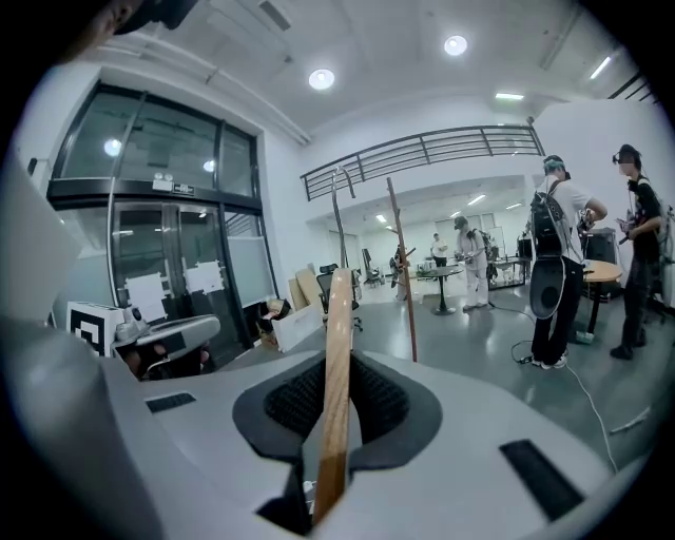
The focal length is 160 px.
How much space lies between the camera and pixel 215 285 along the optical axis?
2225 millimetres

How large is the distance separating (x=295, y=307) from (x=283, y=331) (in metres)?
0.994

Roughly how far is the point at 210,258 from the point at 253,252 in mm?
935

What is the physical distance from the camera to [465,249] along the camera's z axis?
2.233m

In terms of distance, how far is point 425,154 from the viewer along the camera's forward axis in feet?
9.689

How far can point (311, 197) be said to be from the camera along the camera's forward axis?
4.242m

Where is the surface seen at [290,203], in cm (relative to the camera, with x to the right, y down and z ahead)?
(-124.0, -173.6, 369.8)

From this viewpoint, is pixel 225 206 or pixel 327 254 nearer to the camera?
pixel 225 206

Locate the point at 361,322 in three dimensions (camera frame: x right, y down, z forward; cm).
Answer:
(42.2, 100.2, 312.4)

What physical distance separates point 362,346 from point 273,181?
379.0 cm

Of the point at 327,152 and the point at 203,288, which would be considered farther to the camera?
the point at 327,152

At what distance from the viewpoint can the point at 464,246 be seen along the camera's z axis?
2.240 m

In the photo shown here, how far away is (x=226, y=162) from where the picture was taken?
2542 mm

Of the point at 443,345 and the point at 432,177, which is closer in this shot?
the point at 443,345

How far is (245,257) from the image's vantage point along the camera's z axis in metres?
2.855

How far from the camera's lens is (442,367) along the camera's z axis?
138.2 cm

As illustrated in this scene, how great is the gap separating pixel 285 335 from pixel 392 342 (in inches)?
66.94
